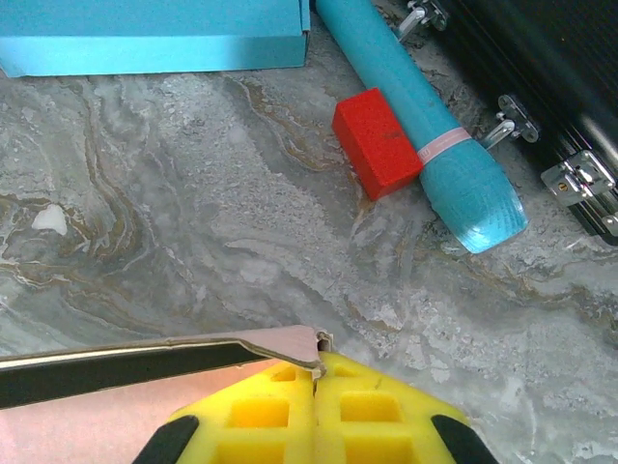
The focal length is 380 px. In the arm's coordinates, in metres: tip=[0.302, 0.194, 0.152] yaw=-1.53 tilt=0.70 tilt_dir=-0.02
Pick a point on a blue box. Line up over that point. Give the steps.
Blue box: pixel (50, 38)
Where the gripper would land: (303, 349)
Error right in the picture ≈ -0.151 m
Error up in the picture ≈ 0.183 m
Picture right, in the arm's axes = (cos(yaw), sin(yaw)) = (cos(-1.53), sin(-1.53)) = (0.041, -0.999)
Picture up, in the arm's axes = (-sin(yaw), cos(yaw)) = (0.999, 0.041)
Move = error right * picture right + error up * picture up = -0.151 * (0.041, -0.999) + 0.183 * (0.999, 0.041) = (0.177, 0.158) m
Goal = tip + move = (0.302, 0.194) + (0.177, 0.158) = (0.479, 0.352) m
Distance to move = sqrt(0.177^2 + 0.158^2) = 0.237 m
Lined up before the move (within 0.02 m)? 0.237 >= 0.02, so no
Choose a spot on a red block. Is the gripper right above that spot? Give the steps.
Red block: pixel (368, 130)
Where the gripper would land: (303, 349)
Error right in the picture ≈ 0.040 m
Error up in the picture ≈ 0.127 m
Picture right, in the arm's axes = (cos(yaw), sin(yaw)) = (cos(-1.53), sin(-1.53)) = (0.041, -0.999)
Picture up, in the arm's axes = (-sin(yaw), cos(yaw)) = (0.999, 0.041)
Move = error right * picture right + error up * picture up = 0.040 * (0.041, -0.999) + 0.127 * (0.999, 0.041) = (0.129, -0.035) m
Goal = tip + move = (0.302, 0.194) + (0.129, -0.035) = (0.431, 0.159) m
Distance to move = sqrt(0.129^2 + (-0.035)^2) = 0.134 m
Lined up (within 0.02 m)? 0.134 >= 0.02, so no
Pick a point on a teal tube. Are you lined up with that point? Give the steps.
Teal tube: pixel (468, 188)
Where the gripper would land: (303, 349)
Error right in the picture ≈ 0.093 m
Error up in the picture ≈ 0.085 m
Picture right, in the arm's axes = (cos(yaw), sin(yaw)) = (cos(-1.53), sin(-1.53)) = (0.041, -0.999)
Picture up, in the arm's axes = (-sin(yaw), cos(yaw)) = (0.999, 0.041)
Move = error right * picture right + error up * picture up = 0.093 * (0.041, -0.999) + 0.085 * (0.999, 0.041) = (0.089, -0.089) m
Goal = tip + move = (0.302, 0.194) + (0.089, -0.089) = (0.391, 0.105) m
Distance to move = sqrt(0.089^2 + (-0.089)^2) = 0.126 m
Lined up (within 0.02 m)? 0.126 >= 0.02, so no
